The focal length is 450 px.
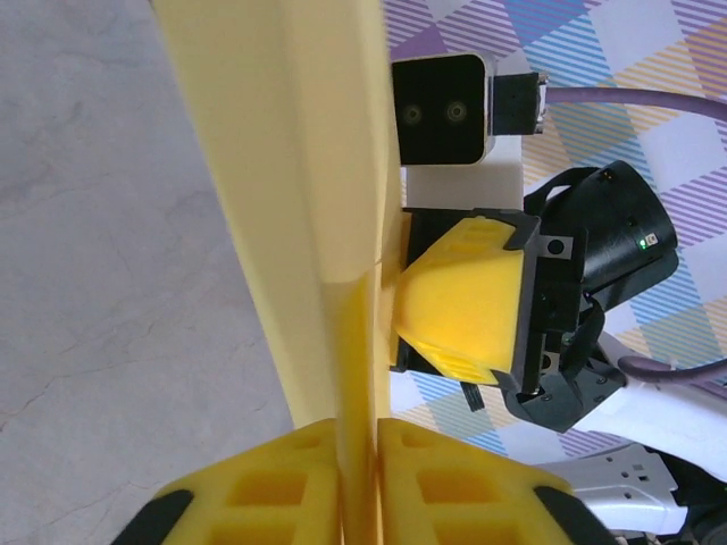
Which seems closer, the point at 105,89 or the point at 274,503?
the point at 274,503

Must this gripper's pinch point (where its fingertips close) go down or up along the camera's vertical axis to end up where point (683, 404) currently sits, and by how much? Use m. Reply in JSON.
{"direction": "down", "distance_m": 0.058}

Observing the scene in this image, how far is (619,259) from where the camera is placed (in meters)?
0.23

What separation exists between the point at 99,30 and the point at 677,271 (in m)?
0.80

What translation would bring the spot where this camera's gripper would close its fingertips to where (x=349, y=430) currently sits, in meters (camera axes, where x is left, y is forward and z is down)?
(0.002, -0.018, -0.009)

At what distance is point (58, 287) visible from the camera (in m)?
0.32

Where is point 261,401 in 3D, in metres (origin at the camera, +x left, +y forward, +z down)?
(0.102, 0.479, 0.137)

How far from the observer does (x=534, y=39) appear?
59.4 centimetres

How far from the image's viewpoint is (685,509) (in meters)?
0.36

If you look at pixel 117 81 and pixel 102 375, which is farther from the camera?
pixel 117 81

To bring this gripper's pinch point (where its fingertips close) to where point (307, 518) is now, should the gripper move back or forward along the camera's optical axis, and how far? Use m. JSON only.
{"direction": "back", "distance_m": 0.035}

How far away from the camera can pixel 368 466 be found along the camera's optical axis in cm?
7.3

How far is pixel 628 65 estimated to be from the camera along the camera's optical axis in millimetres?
571

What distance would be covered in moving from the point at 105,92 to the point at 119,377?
12.04 inches

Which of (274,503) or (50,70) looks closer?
(274,503)

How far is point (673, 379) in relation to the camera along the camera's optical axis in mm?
315

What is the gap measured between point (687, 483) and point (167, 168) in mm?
590

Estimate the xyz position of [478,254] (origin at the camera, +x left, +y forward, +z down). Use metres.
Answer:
(-0.033, 0.122, -0.005)

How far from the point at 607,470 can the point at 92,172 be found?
536 mm

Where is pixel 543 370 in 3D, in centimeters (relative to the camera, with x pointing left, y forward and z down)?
(-7.5, 17.9, 3.9)

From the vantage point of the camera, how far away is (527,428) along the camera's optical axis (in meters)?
0.71

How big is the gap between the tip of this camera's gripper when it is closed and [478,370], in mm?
47

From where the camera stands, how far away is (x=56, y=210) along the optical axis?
34.1cm

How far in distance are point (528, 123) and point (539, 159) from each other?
0.49 m

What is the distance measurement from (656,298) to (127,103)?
73.5 centimetres

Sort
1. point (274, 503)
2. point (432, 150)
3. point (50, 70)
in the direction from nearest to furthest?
point (274, 503) → point (432, 150) → point (50, 70)

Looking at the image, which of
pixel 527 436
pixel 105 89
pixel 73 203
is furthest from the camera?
pixel 527 436
